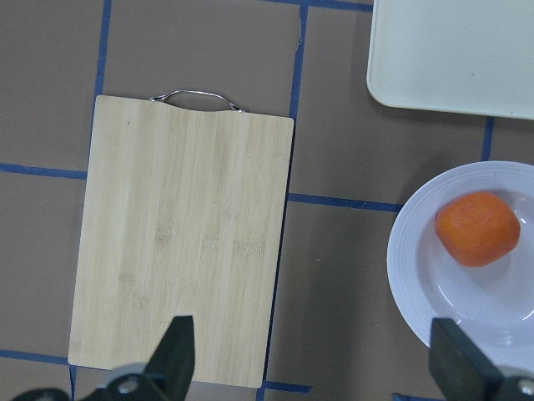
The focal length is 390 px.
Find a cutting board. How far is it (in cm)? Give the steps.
Location: (186, 190)
Edge pixels: (82, 230), (277, 253)
Apparent size = sqrt((277 - 82)**2 + (253 - 230)**2) = 196 px
Physical size ~ 24.1 cm
Depth = focal length * physical size / apparent size = 390 * 24.1 / 196 = 48.0 cm
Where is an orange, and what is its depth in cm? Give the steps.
Location: (477, 227)
Edge pixels: (446, 248), (510, 208)
Apparent size = sqrt((510 - 446)**2 + (248 - 208)**2) = 75 px
Physical size ~ 8.1 cm
Depth = focal length * physical size / apparent size = 390 * 8.1 / 75 = 42.1 cm
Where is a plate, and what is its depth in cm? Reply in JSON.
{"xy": [488, 300], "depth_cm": 47.7}
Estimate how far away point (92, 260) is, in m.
0.475
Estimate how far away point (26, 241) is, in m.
0.485
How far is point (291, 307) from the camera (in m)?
0.483
